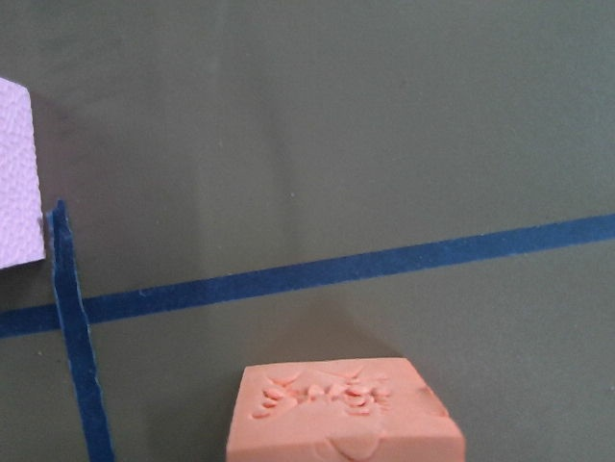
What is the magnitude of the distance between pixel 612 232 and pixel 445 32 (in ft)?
0.338

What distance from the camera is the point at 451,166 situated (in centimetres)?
17.1

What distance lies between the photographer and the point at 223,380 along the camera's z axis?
17.1 centimetres

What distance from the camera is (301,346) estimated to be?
0.566 feet

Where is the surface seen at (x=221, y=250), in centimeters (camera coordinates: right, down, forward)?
(-3.2, 0.7, 16.8)

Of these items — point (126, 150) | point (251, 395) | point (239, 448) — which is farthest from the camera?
point (126, 150)

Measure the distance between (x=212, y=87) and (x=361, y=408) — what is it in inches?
4.75

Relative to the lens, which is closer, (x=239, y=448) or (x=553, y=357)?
(x=239, y=448)

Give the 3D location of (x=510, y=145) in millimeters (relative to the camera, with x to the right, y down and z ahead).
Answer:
(78, -34, 172)

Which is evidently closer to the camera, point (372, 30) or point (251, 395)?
point (251, 395)

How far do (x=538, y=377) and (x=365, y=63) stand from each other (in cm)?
14.2

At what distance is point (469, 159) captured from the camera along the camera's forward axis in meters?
0.172

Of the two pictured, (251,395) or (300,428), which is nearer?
(300,428)

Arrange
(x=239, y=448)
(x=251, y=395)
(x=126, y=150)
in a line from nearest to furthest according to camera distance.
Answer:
(x=239, y=448)
(x=251, y=395)
(x=126, y=150)

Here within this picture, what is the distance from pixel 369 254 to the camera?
172 millimetres

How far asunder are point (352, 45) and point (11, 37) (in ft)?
0.401

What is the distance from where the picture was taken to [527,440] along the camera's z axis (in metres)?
0.181

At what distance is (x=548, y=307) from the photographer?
17.8 cm

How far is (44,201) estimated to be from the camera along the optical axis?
16.2cm

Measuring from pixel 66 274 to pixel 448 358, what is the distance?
0.490 ft

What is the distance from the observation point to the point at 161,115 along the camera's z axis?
16.3cm

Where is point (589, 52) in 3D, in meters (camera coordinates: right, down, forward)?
(0.109, -0.070, 0.171)

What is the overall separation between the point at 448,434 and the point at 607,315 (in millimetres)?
110
